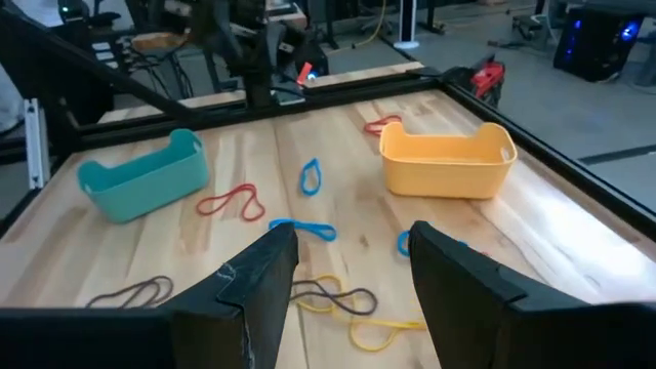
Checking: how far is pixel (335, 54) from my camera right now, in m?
3.764 meters
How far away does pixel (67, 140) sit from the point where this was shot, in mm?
600 millimeters
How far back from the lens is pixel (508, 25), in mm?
4188 millimeters
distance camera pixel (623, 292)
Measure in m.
0.290 meters
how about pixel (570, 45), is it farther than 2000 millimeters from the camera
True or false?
true
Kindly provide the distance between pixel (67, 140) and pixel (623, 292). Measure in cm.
81.4 centimeters
